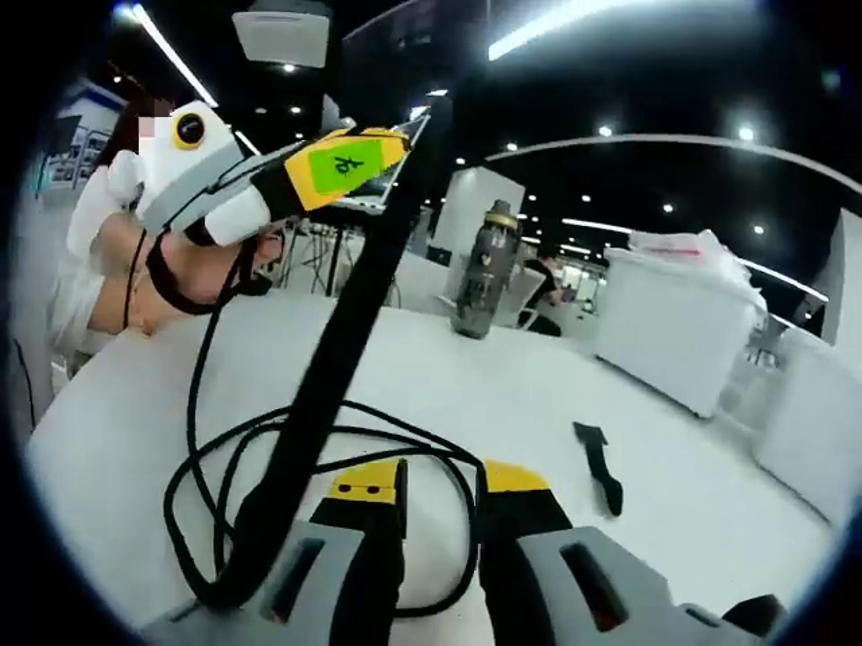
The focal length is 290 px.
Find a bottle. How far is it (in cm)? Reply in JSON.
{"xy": [494, 248], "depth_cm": 46.8}
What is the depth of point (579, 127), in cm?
258.9
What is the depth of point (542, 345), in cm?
62.3
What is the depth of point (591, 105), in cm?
210.2
